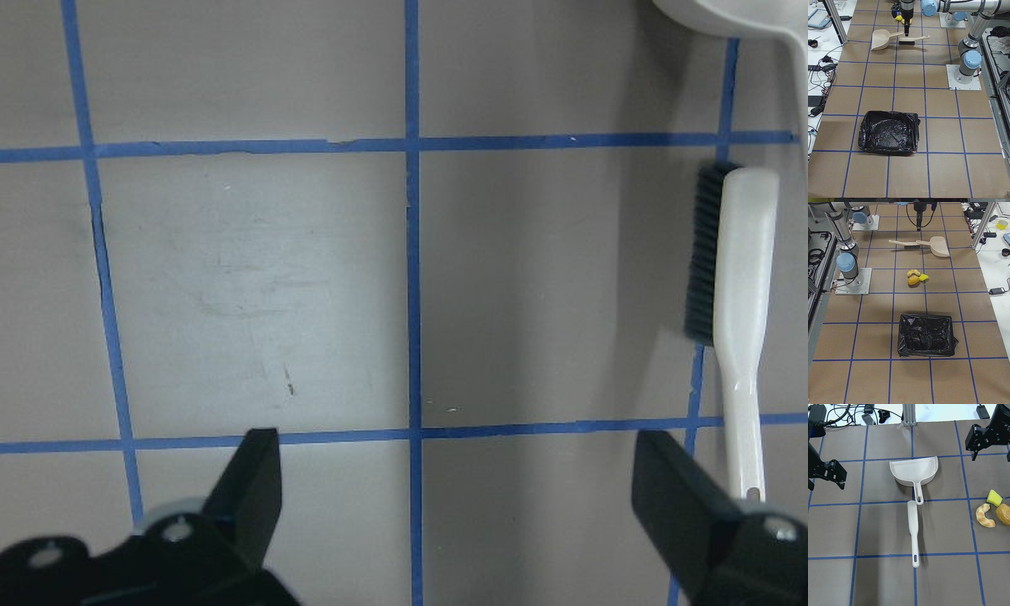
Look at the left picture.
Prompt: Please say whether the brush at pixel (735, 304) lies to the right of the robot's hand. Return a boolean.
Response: True

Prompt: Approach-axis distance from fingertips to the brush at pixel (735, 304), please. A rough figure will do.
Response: Approx. 27 centimetres.

